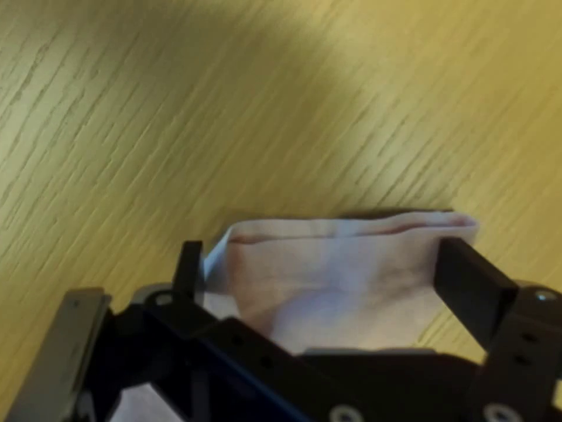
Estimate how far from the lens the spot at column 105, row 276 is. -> 6.7 inches.
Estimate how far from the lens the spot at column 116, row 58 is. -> 6.1 inches.
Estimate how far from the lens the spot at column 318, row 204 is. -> 6.7 inches.
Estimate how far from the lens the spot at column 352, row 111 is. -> 6.5 inches.
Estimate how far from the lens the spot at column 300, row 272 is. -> 6.7 inches.
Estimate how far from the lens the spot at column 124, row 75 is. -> 6.2 inches.
